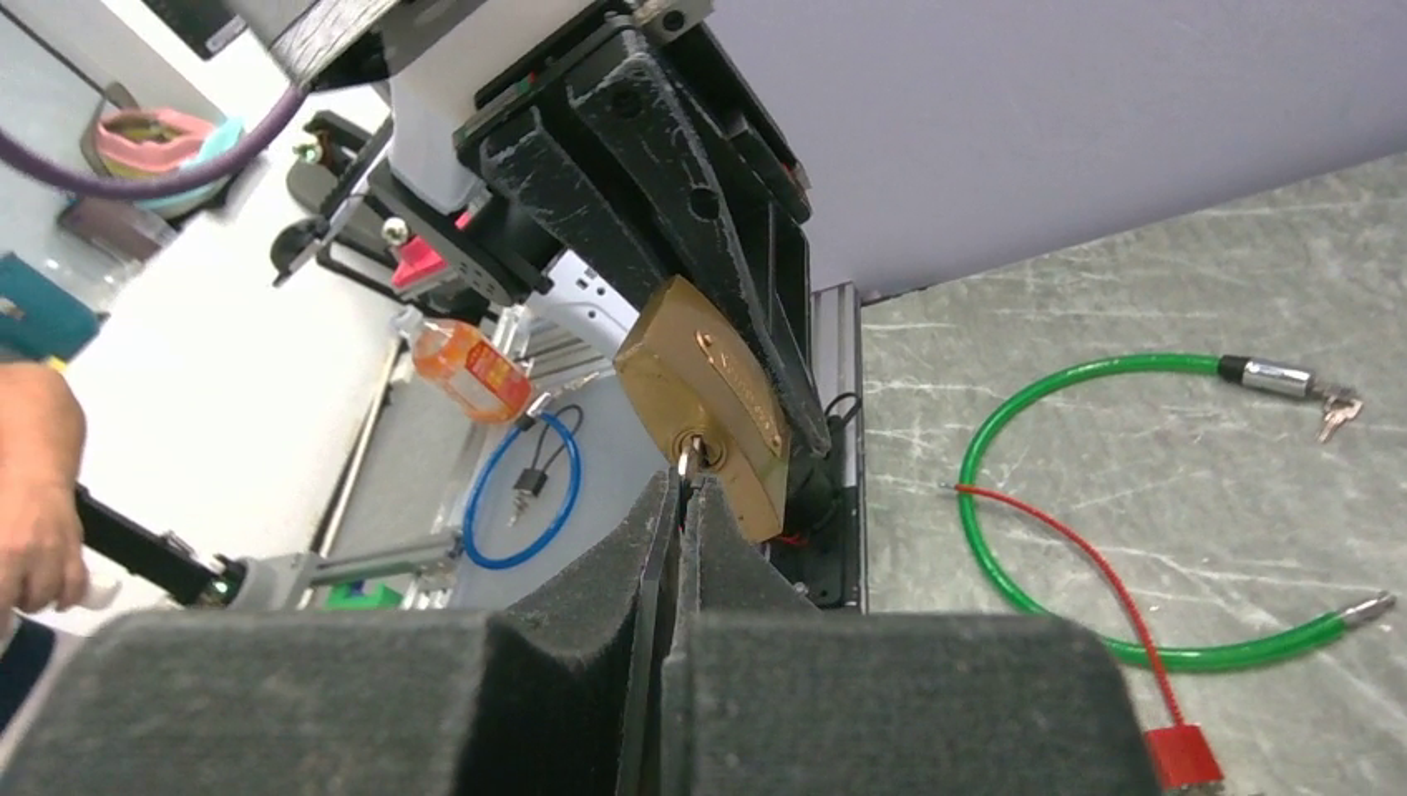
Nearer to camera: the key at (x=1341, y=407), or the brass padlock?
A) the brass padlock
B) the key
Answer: A)
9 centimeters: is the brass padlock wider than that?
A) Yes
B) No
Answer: B)
